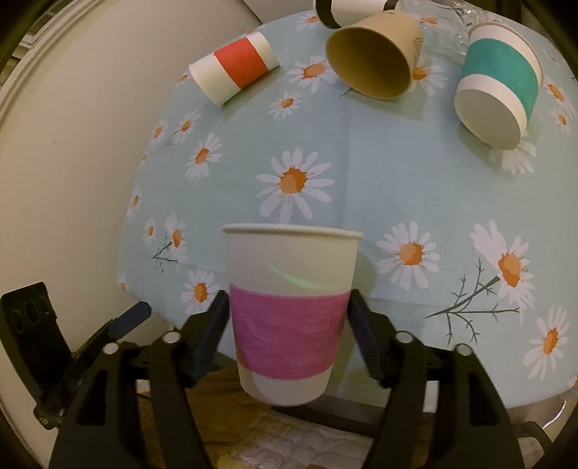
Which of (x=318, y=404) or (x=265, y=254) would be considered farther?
(x=318, y=404)

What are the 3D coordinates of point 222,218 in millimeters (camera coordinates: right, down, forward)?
(-59, -20, 200)

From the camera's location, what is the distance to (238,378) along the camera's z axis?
38.7 cm

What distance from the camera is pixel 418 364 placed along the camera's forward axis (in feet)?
0.192

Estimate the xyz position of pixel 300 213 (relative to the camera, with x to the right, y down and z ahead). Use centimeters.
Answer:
(1.0, -2.0, 16.2)

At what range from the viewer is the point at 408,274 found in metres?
0.120

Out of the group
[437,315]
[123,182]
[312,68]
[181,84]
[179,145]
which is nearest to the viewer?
[437,315]

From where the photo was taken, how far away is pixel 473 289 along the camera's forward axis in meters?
0.097

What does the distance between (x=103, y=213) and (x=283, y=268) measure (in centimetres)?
69.1

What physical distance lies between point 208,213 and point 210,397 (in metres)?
0.334

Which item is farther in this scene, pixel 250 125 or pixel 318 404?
pixel 318 404

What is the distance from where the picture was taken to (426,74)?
0.125m

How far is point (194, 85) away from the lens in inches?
12.22

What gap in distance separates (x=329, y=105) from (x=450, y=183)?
11.9cm

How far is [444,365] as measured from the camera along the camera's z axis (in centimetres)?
6.2

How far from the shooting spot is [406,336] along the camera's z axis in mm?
75

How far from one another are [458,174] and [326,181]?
0.098 m
